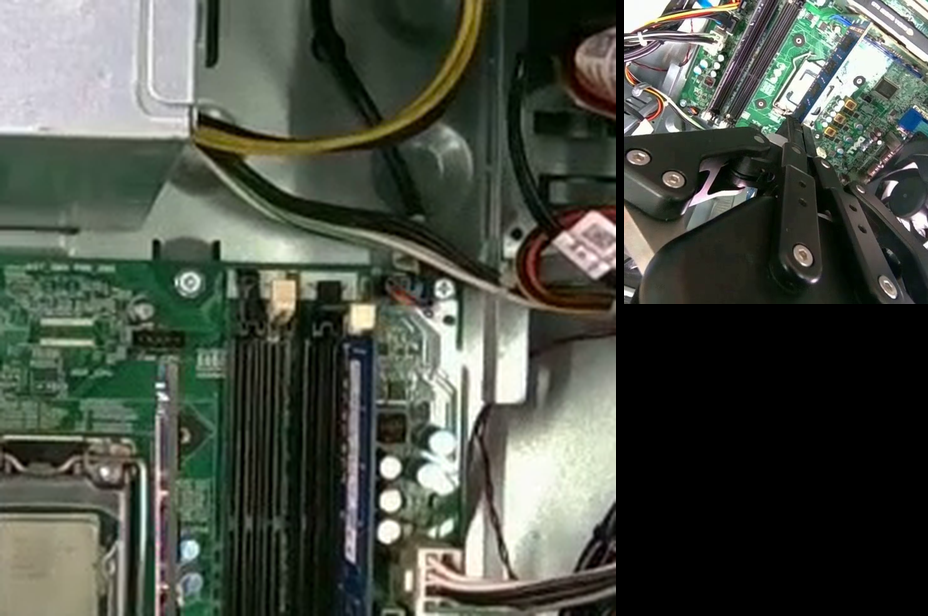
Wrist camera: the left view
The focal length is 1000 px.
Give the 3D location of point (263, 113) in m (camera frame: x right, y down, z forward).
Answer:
(-0.013, -0.057, 0.297)

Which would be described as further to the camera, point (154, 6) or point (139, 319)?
point (139, 319)

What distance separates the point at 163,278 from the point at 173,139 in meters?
0.14

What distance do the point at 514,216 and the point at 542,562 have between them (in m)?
0.11

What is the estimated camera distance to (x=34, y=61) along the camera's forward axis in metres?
0.14

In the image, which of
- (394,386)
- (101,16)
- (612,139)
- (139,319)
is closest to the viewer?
(101,16)

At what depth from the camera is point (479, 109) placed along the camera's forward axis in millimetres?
311

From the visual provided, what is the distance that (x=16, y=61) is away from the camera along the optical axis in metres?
0.14

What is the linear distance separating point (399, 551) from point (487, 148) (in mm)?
121

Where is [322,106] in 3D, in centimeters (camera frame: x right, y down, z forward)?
(0.3, -5.9, 30.1)

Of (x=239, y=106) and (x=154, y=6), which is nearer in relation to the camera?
(x=154, y=6)

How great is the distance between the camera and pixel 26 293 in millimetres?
272

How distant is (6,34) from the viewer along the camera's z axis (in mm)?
135

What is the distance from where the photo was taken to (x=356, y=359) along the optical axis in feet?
0.89

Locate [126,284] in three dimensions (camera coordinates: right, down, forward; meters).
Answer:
(-0.051, -0.007, 0.278)

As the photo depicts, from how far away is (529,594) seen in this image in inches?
10.04

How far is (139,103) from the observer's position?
139mm

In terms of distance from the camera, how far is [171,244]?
0.953 feet

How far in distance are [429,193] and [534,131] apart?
35mm

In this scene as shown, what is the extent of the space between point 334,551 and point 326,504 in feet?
0.04

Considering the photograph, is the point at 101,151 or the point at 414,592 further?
the point at 414,592

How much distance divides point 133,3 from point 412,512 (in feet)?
0.62

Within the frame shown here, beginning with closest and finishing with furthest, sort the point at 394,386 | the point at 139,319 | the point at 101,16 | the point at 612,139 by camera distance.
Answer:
the point at 101,16 → the point at 139,319 → the point at 394,386 → the point at 612,139
